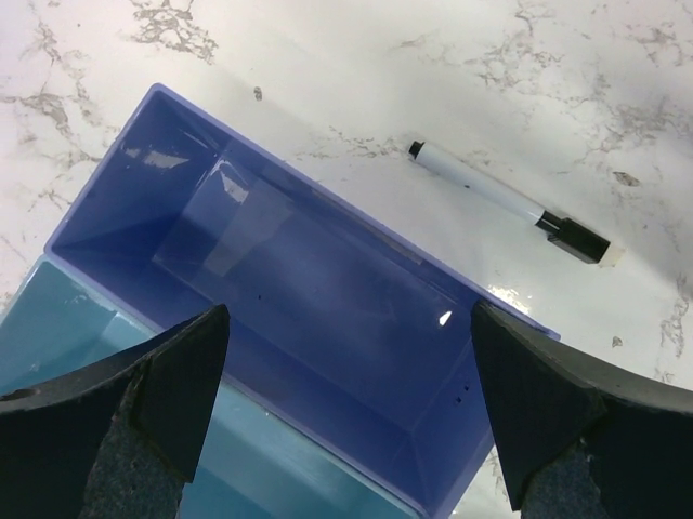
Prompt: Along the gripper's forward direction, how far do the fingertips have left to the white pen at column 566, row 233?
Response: approximately 5.6 centimetres

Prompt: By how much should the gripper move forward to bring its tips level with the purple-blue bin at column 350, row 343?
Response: approximately 2.2 centimetres

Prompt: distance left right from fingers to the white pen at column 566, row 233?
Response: right 10.3 centimetres

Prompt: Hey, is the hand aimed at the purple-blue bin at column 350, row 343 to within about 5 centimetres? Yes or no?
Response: no

